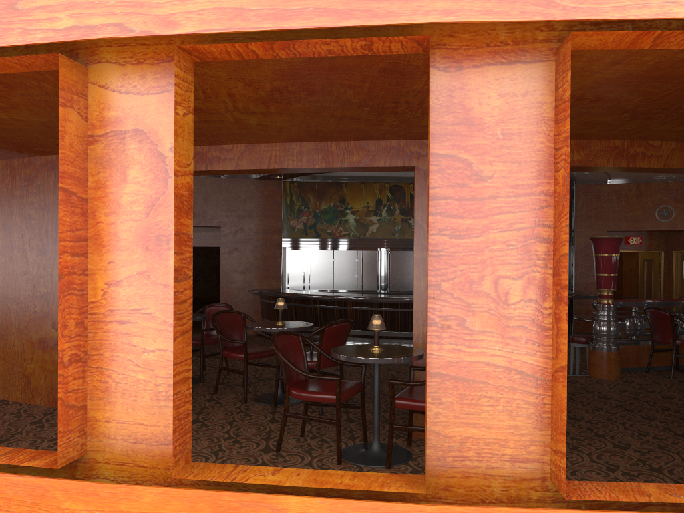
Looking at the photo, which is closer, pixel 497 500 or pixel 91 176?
pixel 497 500

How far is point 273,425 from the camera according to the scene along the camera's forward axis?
15.7 feet

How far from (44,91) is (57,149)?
6.34 ft

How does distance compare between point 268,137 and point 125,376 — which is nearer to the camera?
point 125,376

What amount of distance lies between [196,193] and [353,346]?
9.75 m

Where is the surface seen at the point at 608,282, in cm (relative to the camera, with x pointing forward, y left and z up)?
(677, -304, -21)

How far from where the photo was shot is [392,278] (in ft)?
46.5

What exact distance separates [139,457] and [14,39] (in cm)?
153

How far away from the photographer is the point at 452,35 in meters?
2.00

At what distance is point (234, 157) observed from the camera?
15.4ft

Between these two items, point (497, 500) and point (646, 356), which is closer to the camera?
point (497, 500)

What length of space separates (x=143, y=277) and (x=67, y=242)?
29 centimetres

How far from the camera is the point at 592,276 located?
45.8 ft

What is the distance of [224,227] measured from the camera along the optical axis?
13468 mm

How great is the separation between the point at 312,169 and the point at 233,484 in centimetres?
298

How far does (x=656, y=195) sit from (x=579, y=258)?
2178 millimetres

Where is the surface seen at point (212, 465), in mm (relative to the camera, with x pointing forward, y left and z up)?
(2102, 459, -712)

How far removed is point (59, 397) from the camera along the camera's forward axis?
6.75 feet

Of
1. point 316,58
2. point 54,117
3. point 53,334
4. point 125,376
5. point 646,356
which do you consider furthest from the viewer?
point 646,356

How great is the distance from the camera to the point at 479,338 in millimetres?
2003

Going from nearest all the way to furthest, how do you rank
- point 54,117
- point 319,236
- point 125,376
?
point 125,376 → point 54,117 → point 319,236

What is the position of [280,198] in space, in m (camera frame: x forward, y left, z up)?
(13.75, 1.42, 1.53)

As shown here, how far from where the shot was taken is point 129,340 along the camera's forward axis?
2.17 metres
